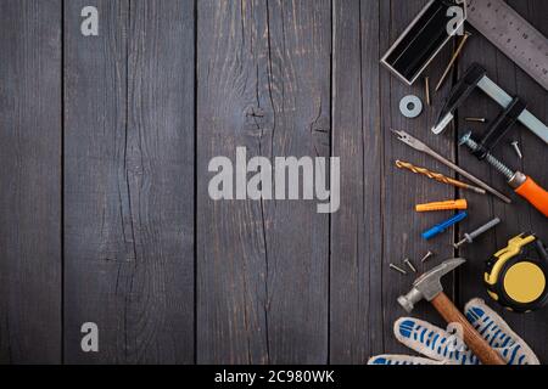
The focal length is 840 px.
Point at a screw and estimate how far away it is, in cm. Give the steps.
Position in the image: (453, 60)
Endpoints: (436, 91), (468, 32)
Size in pixels = √((468 − 436)² + (91 − 32)²) = 67 px
Physical size ≈ 7.6 cm
Depth = focal length × physical size / size in pixels = 840 × 7.6 / 67 = 95.3 cm
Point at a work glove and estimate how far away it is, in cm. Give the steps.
Position in the image: (454, 344)
Endpoints: (369, 360), (523, 339)
Size in pixels = √((523 − 369)² + (360 − 339)²) = 155 px
Physical size ≈ 17.7 cm
Depth = focal length × physical size / size in pixels = 840 × 17.7 / 155 = 95.9 cm
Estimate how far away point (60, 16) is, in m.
0.974
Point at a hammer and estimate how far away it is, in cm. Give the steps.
Position in the image: (448, 309)
Endpoints: (420, 276), (495, 364)
Size in pixels = √((495 − 420)² + (364 − 276)²) = 116 px
Physical size ≈ 12.8 cm
Depth = focal length × physical size / size in pixels = 840 × 12.8 / 116 = 92.7 cm
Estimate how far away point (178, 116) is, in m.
0.974
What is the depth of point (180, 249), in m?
0.981
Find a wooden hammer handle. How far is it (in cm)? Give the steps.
Position in the image: (467, 331)
Endpoints: (436, 296), (497, 364)
Size in pixels = √((497 − 436)² + (364 − 296)²) = 91 px
Physical size ≈ 10.2 cm
Depth = focal length × physical size / size in pixels = 840 × 10.2 / 91 = 94.2 cm
